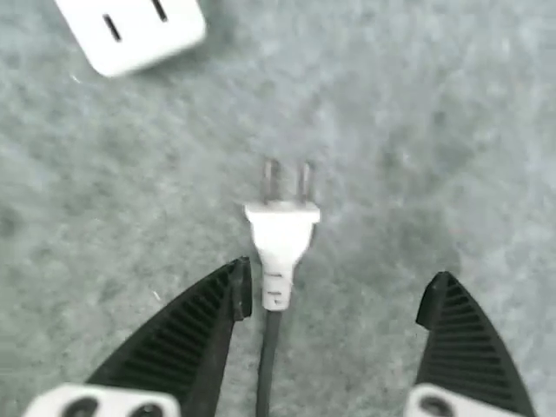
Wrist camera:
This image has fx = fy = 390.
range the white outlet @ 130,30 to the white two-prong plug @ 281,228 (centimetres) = 7
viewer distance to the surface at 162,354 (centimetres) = 9
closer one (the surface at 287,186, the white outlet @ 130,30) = white outlet @ 130,30
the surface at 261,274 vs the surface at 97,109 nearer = surface at 97,109
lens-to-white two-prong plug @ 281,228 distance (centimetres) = 13
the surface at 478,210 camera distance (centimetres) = 16
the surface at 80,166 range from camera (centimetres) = 12
